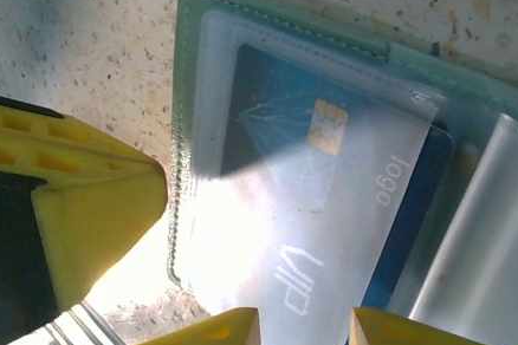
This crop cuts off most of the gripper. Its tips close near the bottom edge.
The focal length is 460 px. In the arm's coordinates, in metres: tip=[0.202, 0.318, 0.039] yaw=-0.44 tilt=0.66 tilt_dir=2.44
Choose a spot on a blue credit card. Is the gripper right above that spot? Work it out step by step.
Blue credit card: pixel (308, 190)
Going straight down, the gripper lands at: (359, 282)
Gap right in the picture ≈ -0.015 m
Gap up in the picture ≈ 0.020 m
Picture right, in the arm's axes = (cos(yaw), sin(yaw)) = (cos(-0.44), sin(-0.44)) = (0.905, -0.426)
Picture up, in the arm's axes = (-sin(yaw), cos(yaw)) = (0.426, 0.905)
Move = gap right × picture right + gap up × picture up = -0.015 × (0.905, -0.426) + 0.020 × (0.426, 0.905) = (-0.005, 0.024) m
Target = tip + move = (0.202, 0.318) + (-0.005, 0.024) = (0.197, 0.342) m
Length of the move = √((-0.005)² + 0.024²) = 0.025 m
Lined up (within 0.02 m)? 0.025 ≥ 0.02, so no
